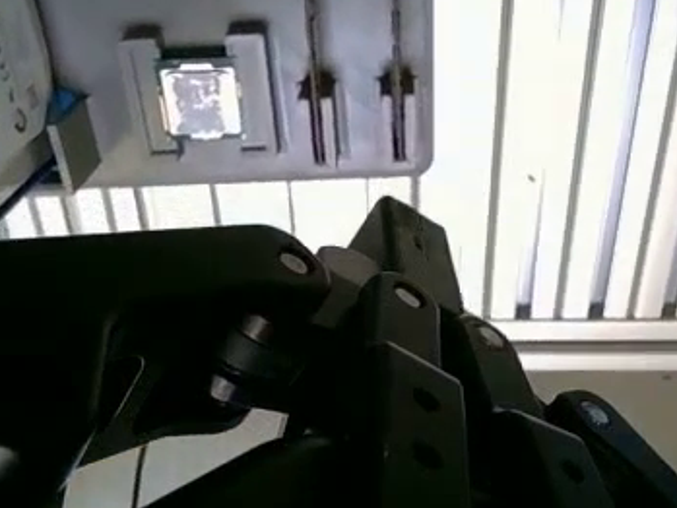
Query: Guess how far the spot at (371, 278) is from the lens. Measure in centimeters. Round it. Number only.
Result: 12
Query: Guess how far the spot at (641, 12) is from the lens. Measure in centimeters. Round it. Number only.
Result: 33
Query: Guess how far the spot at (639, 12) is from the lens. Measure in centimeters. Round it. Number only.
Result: 33
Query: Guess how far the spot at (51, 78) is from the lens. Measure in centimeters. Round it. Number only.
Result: 35
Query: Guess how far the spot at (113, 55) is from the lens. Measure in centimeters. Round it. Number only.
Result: 35
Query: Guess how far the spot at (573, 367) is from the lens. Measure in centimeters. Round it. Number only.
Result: 43
